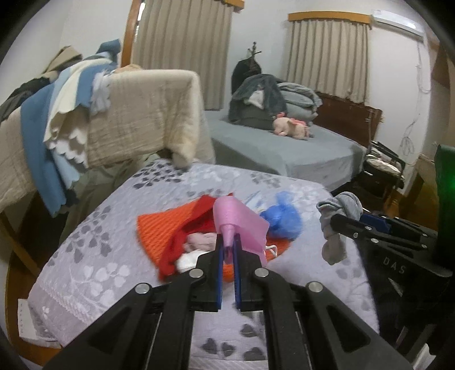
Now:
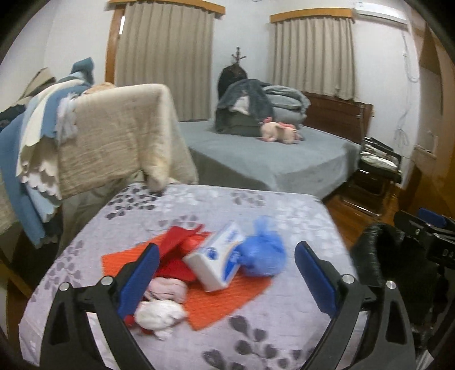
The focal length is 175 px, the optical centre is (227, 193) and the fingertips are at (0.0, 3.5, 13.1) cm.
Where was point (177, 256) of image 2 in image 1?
[209, 218]
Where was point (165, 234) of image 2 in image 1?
[198, 200]
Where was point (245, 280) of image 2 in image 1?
[269, 241]
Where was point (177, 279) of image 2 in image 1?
[214, 233]
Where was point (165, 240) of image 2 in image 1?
[199, 204]
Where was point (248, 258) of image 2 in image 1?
[272, 220]
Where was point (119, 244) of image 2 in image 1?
[150, 209]
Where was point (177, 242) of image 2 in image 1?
[210, 207]
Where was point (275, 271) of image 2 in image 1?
[294, 236]
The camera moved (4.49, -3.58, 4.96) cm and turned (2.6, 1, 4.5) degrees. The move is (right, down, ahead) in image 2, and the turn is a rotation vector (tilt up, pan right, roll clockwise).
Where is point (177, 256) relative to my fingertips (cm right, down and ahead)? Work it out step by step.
Match in image 1: (209, 218)
Lens distortion: too large to triangulate
Depth by eye ≈ 23.5 cm
Right of the camera ≈ -7.3 cm
Down from the camera ≈ 9.0 cm
Offset = (right, down, depth) − fingertips = (-7.3, 9.0, 23.5) − (0.0, 3.5, 13.1) = (-7.3, 5.5, 10.4) cm
Between the fingers? no
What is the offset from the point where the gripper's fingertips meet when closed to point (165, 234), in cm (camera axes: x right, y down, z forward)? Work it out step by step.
Match in image 1: (198, 200)
Lens distortion: too large to triangulate
Depth by eye ≈ 28.0 cm
Right of the camera ≈ -10.6 cm
Down from the camera ≈ 7.0 cm
Offset = (right, down, depth) − fingertips = (-10.6, 7.0, 28.0) − (0.0, 3.5, 13.1) = (-10.6, 3.5, 14.9) cm
Between the fingers? no
